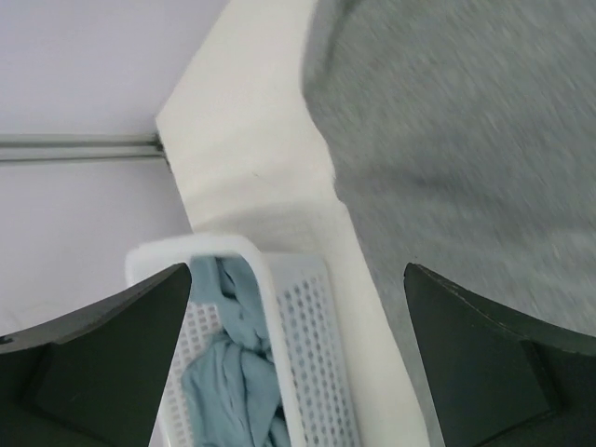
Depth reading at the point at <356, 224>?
Looks like 310 mm.
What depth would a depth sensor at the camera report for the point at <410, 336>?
About 291 mm.
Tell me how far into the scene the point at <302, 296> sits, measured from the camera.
290 mm.
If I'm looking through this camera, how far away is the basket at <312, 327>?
Somewhere near 297 mm.
